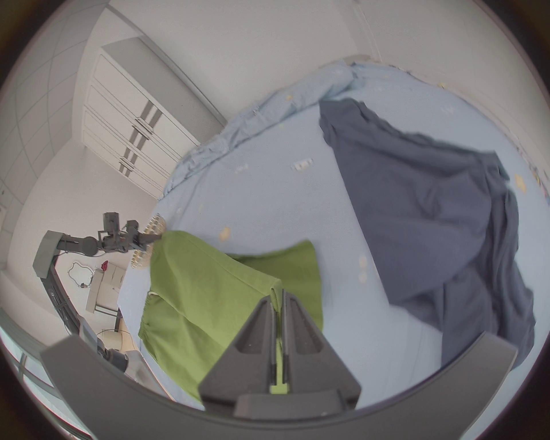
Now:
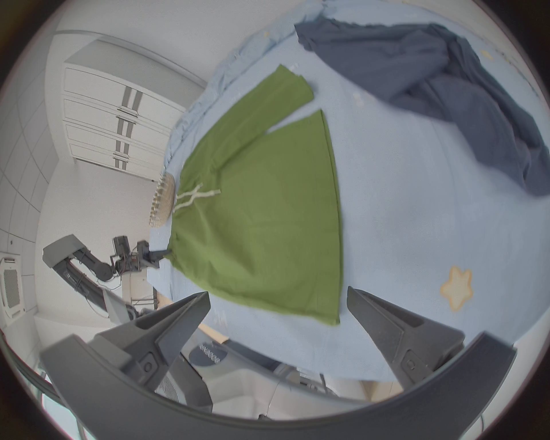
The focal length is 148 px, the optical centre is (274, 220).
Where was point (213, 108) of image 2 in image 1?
[220, 163]
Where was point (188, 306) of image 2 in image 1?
on the gripper
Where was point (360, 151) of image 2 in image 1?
[340, 342]
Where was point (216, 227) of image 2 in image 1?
[192, 332]
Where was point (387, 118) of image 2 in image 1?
[382, 311]
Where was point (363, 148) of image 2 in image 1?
[343, 339]
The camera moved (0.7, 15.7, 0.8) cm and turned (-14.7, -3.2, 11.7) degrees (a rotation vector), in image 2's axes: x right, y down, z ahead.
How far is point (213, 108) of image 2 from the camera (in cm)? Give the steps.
In image 1: (220, 163)
Lens distortion: too large to triangulate
Estimated depth ≈ 55.0 cm
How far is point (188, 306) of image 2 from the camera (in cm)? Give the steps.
In image 1: it moves with the camera, so can't triangulate
Estimated depth ≈ 6.7 cm
